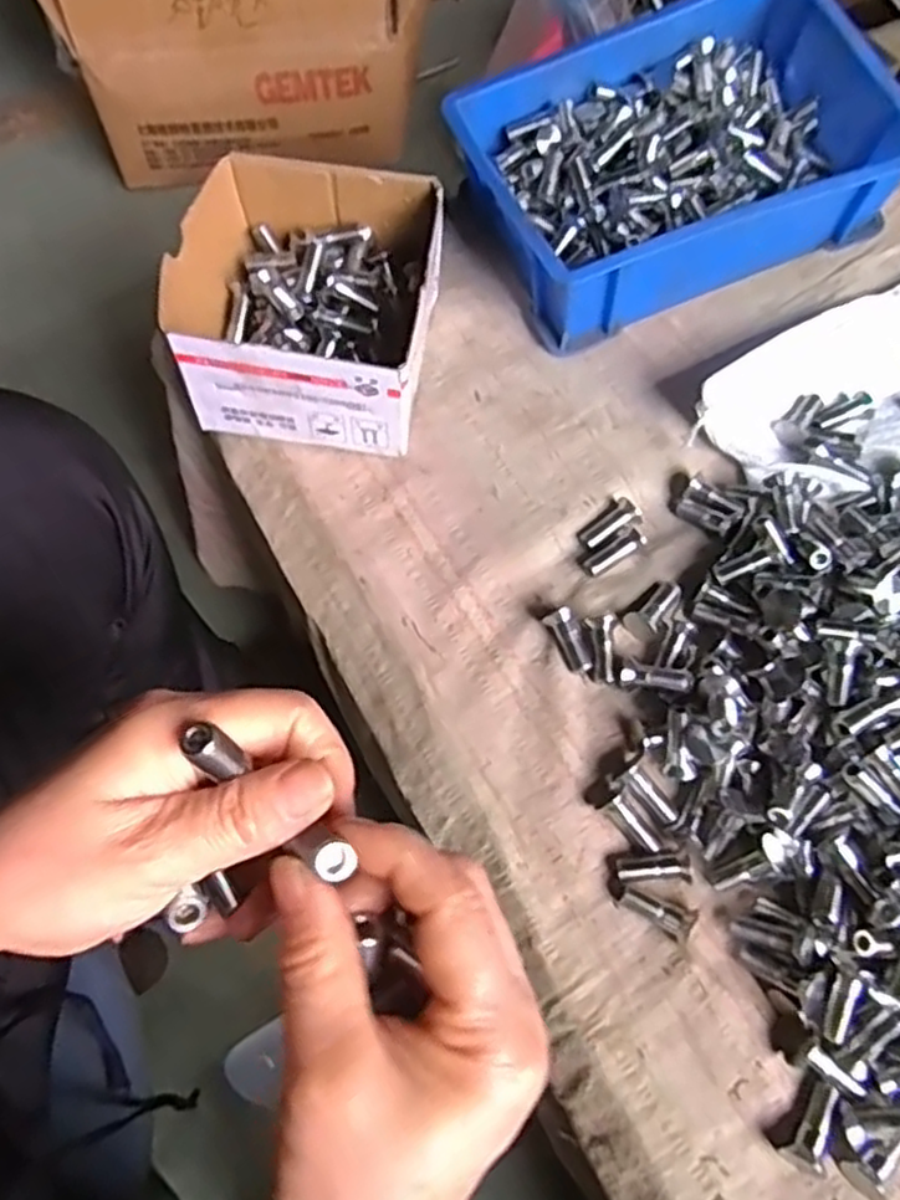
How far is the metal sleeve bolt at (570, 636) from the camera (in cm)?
45.8
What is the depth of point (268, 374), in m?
0.469
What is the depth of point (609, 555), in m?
0.479
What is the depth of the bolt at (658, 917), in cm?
39.9
